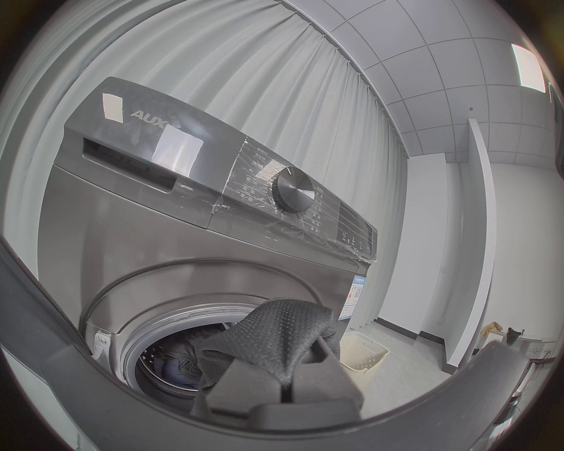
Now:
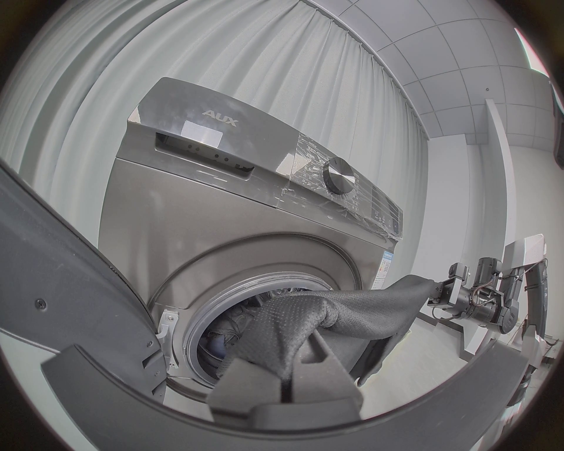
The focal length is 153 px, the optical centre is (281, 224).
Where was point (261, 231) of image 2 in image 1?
[188, 256]
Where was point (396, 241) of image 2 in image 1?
[368, 264]
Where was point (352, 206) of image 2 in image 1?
[312, 227]
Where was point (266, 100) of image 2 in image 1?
[244, 109]
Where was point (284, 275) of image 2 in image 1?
[222, 308]
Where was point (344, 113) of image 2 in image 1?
[324, 127]
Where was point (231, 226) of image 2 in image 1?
[151, 249]
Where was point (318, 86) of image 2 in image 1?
[300, 99]
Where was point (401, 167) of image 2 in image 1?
[380, 184]
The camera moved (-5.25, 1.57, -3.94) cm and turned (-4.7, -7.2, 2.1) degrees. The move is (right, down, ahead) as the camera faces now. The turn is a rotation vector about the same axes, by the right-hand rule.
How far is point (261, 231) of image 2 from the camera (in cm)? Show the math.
Same point in image 1: (188, 256)
Lens distortion: too large to triangulate
Depth by eye ≈ 19.8 cm
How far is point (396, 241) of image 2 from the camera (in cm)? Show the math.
Same point in image 1: (368, 264)
Lens distortion: too large to triangulate
Depth by eye ≈ 35.4 cm
